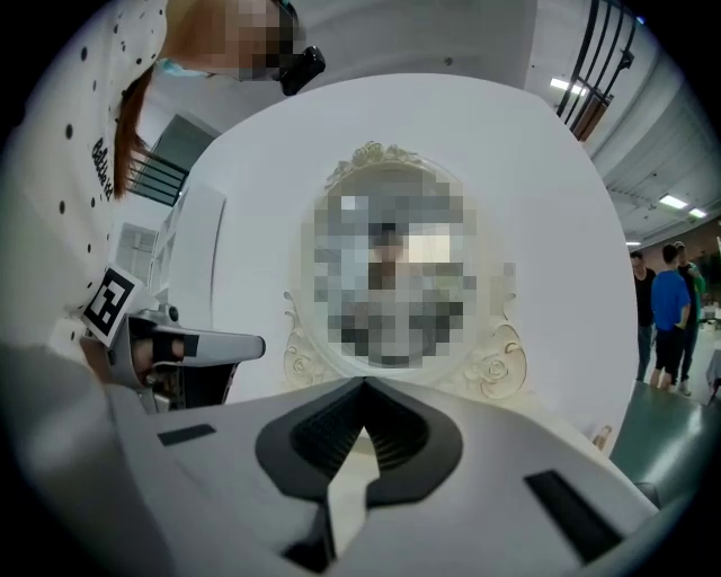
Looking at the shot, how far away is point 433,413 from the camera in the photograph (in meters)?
0.059

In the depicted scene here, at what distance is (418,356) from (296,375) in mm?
360

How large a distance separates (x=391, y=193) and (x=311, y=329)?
1.488ft

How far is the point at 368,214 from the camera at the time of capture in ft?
1.538

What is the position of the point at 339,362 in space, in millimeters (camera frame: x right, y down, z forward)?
(-61, 187, 424)

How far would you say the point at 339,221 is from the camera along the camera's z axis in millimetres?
500

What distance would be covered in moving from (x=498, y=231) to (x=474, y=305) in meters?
0.185

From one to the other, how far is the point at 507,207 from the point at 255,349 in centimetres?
56.2

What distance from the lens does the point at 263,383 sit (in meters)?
0.550

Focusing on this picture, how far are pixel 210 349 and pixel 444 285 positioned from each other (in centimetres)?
42.8

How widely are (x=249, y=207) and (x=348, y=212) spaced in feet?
1.918

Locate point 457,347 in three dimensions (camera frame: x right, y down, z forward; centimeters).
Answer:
(20.5, 12.3, 33.0)

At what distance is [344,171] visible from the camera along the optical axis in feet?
1.535

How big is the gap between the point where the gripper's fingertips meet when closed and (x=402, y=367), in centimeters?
32.7

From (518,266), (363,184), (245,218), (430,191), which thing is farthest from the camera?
(245,218)

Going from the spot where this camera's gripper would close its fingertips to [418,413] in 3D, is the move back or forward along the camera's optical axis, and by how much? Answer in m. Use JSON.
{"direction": "back", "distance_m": 0.047}

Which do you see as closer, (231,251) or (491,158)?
(491,158)

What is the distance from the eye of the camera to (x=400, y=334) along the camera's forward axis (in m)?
0.411

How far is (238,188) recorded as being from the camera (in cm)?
80.0

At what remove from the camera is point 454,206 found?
14.55 inches

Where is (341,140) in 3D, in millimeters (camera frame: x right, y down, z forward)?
(-79, -562, 509)

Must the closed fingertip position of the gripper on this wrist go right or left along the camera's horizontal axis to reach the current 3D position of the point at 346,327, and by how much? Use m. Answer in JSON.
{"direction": "left", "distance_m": 0.039}

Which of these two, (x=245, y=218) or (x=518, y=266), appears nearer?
(x=518, y=266)

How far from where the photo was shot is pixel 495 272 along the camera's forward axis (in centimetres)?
31.5

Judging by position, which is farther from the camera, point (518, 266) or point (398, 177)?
point (398, 177)

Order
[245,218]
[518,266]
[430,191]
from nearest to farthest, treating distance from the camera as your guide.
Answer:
[518,266]
[430,191]
[245,218]

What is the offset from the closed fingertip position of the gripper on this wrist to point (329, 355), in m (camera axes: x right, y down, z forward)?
(-0.083, 0.121, 0.329)
